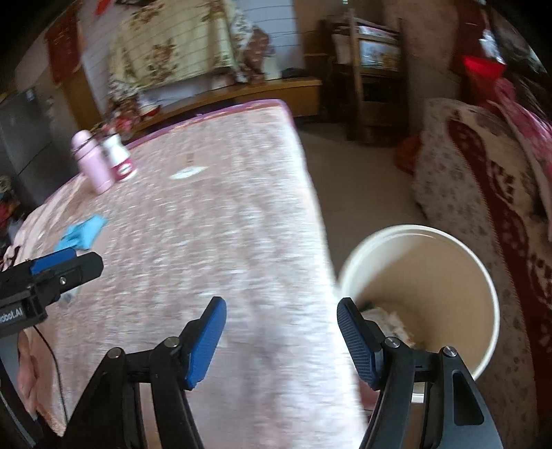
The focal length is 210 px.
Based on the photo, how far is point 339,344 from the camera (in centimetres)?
13.8

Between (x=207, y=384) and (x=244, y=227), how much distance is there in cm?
15.4

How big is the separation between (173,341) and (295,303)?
0.342ft

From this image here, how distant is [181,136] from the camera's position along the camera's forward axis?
1.544 feet

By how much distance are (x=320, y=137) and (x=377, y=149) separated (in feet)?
1.259

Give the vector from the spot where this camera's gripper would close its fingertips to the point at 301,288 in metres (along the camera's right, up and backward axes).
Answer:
(0.017, 0.000, -0.038)

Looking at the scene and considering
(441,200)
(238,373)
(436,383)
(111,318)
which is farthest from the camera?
(441,200)

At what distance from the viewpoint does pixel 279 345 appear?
141mm

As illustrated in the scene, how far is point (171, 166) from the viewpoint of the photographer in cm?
35.4

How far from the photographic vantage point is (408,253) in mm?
321

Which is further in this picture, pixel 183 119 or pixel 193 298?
pixel 183 119

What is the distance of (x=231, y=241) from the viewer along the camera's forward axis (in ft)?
0.690

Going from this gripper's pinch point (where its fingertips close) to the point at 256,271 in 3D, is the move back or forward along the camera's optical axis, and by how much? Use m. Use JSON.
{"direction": "forward", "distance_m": 0.055}

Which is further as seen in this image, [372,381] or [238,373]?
[238,373]

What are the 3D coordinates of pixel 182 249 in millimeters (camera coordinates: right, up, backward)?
(-105, -7, -213)

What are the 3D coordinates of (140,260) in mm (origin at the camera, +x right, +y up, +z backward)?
(-164, -20, -212)

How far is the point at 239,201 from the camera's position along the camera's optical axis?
24.9 centimetres

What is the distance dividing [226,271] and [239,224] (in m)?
0.059

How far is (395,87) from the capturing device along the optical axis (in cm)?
91.5

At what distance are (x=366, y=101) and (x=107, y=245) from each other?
4.307ft

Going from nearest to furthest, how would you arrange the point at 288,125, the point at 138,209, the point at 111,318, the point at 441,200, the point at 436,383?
the point at 436,383 < the point at 111,318 < the point at 138,209 < the point at 288,125 < the point at 441,200

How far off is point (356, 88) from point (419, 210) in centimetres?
76.0

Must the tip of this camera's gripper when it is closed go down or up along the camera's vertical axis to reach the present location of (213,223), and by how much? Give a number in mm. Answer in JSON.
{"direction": "up", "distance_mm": 58}

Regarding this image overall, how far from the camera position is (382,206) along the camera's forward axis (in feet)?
2.697

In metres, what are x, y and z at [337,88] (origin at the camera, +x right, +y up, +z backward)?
(0.417, 1.103, -1.179)

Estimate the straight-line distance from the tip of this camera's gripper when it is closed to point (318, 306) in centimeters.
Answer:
4.1

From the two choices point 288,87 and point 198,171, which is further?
point 288,87
